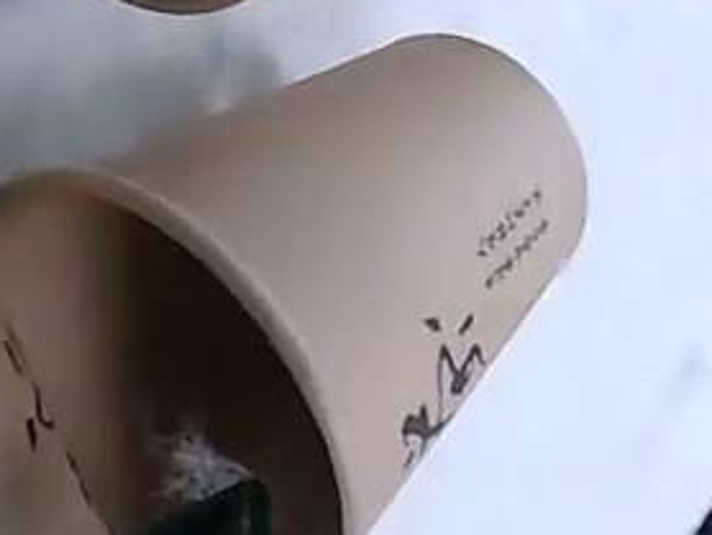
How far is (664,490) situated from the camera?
0.296 m

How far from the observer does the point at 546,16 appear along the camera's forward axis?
10.54 inches

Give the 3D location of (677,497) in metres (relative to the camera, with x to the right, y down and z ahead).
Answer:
(0.084, 0.060, 0.300)

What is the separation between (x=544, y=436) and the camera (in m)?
0.265

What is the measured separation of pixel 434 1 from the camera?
0.244 metres

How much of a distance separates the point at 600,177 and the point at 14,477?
186 millimetres

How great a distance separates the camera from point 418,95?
0.175 meters

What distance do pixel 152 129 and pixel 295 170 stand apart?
0.062 metres

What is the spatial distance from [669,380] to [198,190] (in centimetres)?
19.4

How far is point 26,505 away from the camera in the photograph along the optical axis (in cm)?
12.8

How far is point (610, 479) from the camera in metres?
0.281

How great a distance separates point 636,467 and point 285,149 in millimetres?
172

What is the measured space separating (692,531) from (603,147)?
0.335 ft

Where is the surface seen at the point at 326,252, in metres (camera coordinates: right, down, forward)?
(-0.004, -0.002, 0.141)

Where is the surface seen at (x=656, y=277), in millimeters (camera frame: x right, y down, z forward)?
(76, 3, 295)

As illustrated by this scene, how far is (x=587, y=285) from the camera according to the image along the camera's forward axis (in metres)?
0.277

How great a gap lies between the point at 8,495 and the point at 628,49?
0.208 m

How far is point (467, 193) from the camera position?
0.167 metres
